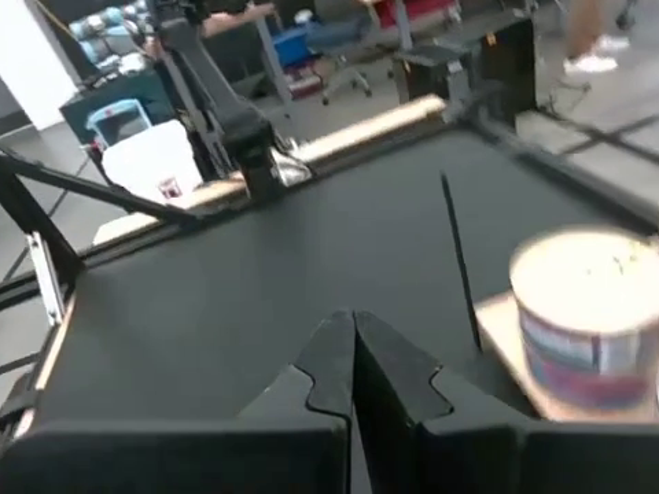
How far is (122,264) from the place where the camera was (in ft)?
2.469

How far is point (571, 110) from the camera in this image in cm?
249.9

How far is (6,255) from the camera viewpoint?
3091 millimetres

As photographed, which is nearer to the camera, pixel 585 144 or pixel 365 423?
pixel 365 423

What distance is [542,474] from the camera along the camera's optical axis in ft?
0.116

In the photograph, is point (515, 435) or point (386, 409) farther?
point (386, 409)

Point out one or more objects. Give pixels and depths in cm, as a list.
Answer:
- tin (593,323): 24.2 cm

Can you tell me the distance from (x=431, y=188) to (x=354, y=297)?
227 mm

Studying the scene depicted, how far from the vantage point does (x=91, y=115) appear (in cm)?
271.4

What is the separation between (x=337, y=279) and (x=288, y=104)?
10.838 feet

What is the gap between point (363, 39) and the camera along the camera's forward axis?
3.633 m

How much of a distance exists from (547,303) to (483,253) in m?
0.248

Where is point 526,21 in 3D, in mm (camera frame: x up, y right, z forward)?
(1173, 1021, 2334)

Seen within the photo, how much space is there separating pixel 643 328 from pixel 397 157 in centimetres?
55.4

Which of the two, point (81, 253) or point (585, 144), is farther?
point (585, 144)

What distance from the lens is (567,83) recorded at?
2781mm

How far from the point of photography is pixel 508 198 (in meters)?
0.572

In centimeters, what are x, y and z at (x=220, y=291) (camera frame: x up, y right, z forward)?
(-6.0, -14.8, 59.9)
